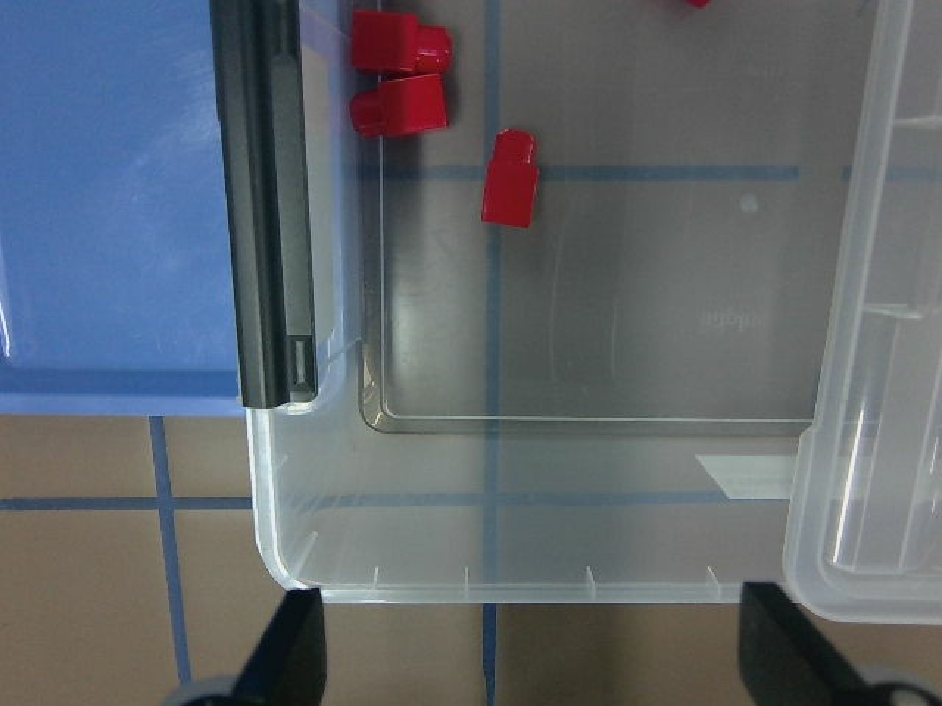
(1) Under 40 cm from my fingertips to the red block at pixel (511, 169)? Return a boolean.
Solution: True
